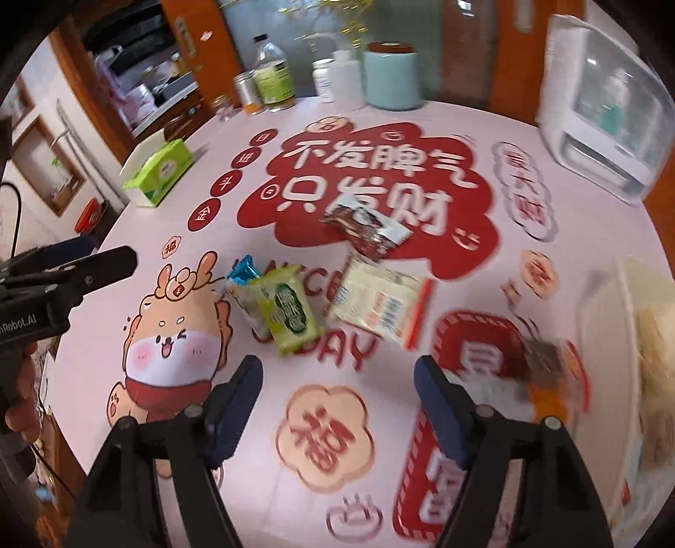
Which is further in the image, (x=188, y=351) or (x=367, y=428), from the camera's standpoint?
(x=188, y=351)

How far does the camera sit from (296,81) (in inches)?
17.14

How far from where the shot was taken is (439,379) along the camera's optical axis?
8.5 centimetres

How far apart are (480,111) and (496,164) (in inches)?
8.34

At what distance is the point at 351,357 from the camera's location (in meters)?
0.208

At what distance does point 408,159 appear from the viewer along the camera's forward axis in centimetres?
31.2

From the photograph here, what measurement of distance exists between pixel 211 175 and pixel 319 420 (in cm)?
40.8

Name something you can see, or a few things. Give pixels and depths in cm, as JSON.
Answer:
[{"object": "green packet", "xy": [291, 312], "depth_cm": 20.6}, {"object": "barcode", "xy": [392, 310], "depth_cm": 20.7}]

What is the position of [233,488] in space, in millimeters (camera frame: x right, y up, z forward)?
(-92, -176, 164)

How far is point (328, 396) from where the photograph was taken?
0.195m

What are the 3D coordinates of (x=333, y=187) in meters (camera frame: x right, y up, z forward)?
(-0.005, 0.128, 0.304)

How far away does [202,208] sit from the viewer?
0.334 metres

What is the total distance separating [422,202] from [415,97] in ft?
0.915

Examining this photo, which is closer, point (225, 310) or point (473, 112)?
point (225, 310)

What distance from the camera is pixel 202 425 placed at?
68 millimetres

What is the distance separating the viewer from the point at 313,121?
40.7cm

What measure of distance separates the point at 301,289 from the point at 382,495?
0.181 m

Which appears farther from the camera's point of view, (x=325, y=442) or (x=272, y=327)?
(x=272, y=327)
